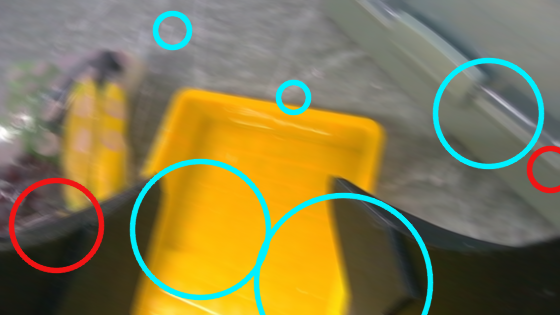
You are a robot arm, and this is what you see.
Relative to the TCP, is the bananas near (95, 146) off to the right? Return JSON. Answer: {"result": false}
